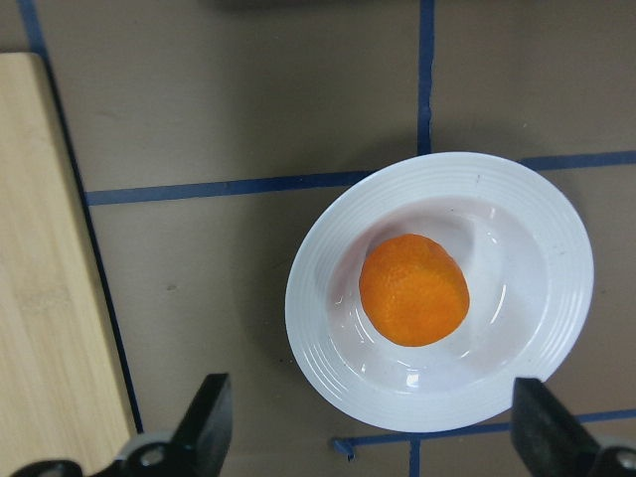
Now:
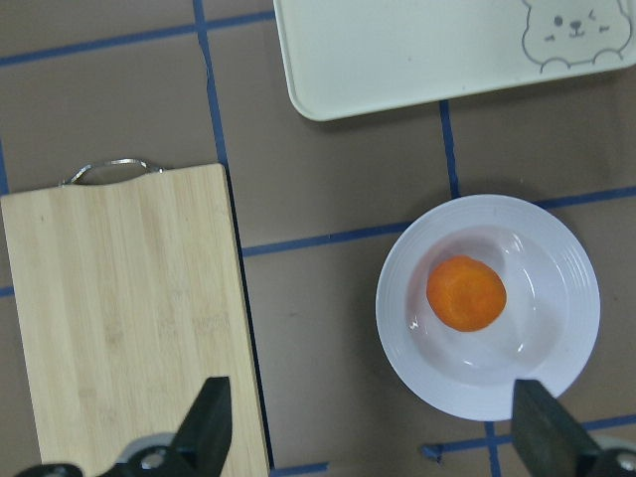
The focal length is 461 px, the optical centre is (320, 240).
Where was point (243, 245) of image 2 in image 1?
[89, 189]
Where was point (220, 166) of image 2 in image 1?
[29, 57]
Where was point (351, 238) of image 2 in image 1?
[259, 188]
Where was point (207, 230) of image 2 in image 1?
[21, 163]
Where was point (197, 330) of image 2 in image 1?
[23, 308]
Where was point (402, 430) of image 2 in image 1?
[311, 424]
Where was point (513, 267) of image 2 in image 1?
[484, 250]
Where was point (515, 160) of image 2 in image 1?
[522, 91]
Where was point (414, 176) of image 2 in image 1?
[366, 101]
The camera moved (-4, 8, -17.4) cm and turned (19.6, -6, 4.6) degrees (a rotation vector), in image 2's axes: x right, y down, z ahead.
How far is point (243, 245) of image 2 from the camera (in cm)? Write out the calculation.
Match in image 1: (89, 189)
Lens distortion: small
Without the rotation = (89, 189) rotated by (-19.6, 6, -4.6) degrees = (145, 364)
Parallax in y = 364 − 245 = 119 px
Pixels from centre = 364 − 240 = 124 px
Depth = (focal length × move down − pixels from centre × move ahead) ÷ parallax = (461 × 8 − 124 × (-17.4)) ÷ 119 = (3688 − (-2157.6)) ÷ 119 = 5845.6 ÷ 119 = 49.1 cm
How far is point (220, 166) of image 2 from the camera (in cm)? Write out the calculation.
Match in image 1: (29, 57)
Lens distortion: small
Without the rotation = (29, 57) rotated by (-19.6, 6, -4.6) degrees = (102, 247)
Parallax in x = 102 − 220 = -118 px
Pixels from centre = 102 − 320 = -218 px
Depth = (focal length × move right − pixels from centre × move ahead) ÷ parallax = (461 × (-4) − (-218) × (-17.4)) ÷ (-118) = (-1844 − 3793.2) ÷ (-118) = -5637.2 ÷ (-118) = 47.8 cm
